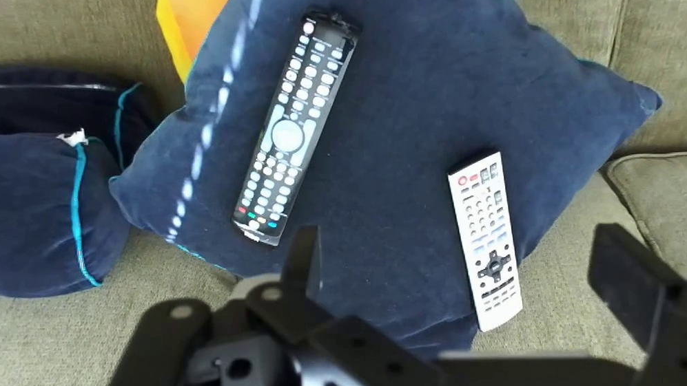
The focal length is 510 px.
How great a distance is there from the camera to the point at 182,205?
479 mm

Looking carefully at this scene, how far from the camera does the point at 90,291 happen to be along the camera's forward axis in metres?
0.604

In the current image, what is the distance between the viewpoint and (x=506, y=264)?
47.9cm

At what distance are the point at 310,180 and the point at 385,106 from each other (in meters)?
0.093

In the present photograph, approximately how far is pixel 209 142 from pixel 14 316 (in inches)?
13.05

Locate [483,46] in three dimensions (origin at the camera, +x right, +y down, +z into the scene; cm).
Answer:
(11.7, -12.3, 41.5)

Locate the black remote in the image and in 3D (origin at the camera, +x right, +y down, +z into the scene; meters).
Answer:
(293, 132), at (-0.039, -0.049, 0.405)

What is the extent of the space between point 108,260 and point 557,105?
18.97 inches

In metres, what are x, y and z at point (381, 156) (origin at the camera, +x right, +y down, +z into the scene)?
(0.033, -0.032, 0.433)

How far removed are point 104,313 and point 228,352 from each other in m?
0.547

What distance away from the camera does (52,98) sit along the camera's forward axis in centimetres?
62.4

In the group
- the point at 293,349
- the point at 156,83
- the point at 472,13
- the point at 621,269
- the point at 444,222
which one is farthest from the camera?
the point at 156,83

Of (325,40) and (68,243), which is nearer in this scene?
(325,40)

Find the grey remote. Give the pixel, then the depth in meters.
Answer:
(486, 243), 0.461 meters

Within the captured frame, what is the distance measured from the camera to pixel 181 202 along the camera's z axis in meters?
0.479

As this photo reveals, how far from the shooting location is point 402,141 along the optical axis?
42.8 centimetres

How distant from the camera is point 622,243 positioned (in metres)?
0.139

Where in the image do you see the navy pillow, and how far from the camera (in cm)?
(395, 105), 41.8 cm

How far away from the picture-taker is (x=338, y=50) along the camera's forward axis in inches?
14.96

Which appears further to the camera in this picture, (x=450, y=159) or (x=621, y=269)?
(x=450, y=159)
